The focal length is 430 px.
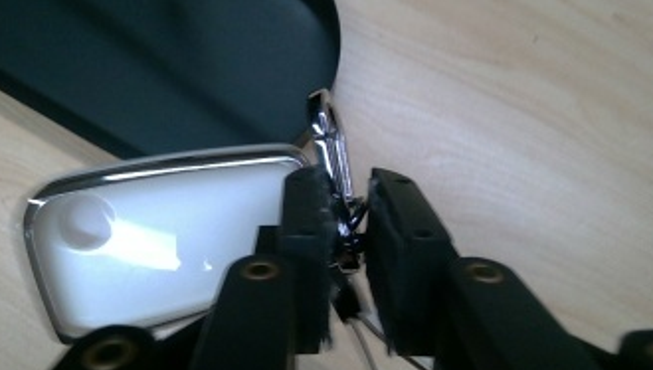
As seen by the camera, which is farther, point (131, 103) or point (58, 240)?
point (131, 103)

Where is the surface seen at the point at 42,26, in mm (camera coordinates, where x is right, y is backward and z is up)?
(-175, -257, 98)

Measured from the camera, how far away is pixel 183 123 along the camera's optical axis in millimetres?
250

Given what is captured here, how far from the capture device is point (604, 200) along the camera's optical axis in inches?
9.99

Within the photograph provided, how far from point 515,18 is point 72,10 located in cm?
27.4

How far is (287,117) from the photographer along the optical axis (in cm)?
25.2

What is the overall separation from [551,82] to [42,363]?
336mm

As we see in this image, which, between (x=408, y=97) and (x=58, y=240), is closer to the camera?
(x=58, y=240)

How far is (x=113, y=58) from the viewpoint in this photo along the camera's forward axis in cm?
25.5

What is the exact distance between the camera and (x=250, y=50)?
0.26 m

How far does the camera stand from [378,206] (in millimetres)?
95

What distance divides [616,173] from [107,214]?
27.1 centimetres

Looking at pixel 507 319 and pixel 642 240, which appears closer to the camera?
pixel 507 319

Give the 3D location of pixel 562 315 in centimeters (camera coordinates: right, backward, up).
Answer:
(13.2, -24.3, -7.3)

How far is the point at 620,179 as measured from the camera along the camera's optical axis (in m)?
0.26

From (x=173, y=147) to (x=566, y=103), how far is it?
0.23 metres

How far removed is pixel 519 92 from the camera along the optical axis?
0.861 ft

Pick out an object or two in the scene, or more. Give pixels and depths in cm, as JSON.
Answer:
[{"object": "clip", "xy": [333, 151], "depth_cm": 10.1}]
